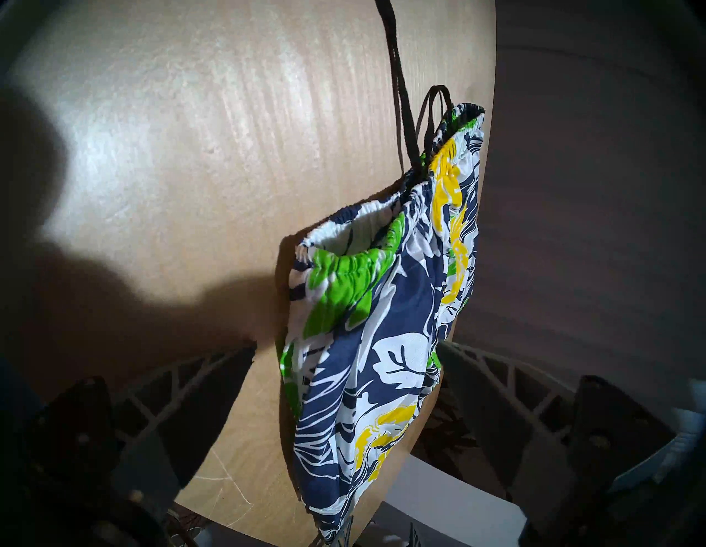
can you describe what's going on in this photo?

a gripper with two dark fingers is reaching toward a colorful piece of fabric lying on a light wooden surface. the fabric has a leafy print in navy, white, green and yellow, with a dark cord coming off it. there are shadows on the wood, and the area off to the right is quite dark.

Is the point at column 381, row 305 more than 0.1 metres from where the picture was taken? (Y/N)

Y

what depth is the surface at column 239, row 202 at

0.10 metres

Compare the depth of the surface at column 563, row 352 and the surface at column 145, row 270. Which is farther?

The surface at column 563, row 352

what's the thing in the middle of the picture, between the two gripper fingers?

it's a piece of patterned fabric with a gathered edge and a dark cord, like a drawstring bag.

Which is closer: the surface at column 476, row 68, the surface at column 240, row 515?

The surface at column 240, row 515

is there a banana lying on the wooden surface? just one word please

no

